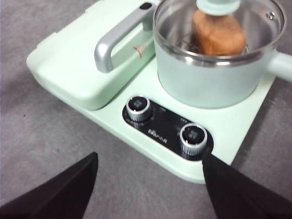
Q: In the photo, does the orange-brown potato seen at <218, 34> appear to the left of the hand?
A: No.
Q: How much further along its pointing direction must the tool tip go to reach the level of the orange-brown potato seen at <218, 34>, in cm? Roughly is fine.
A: I'd say 16 cm.
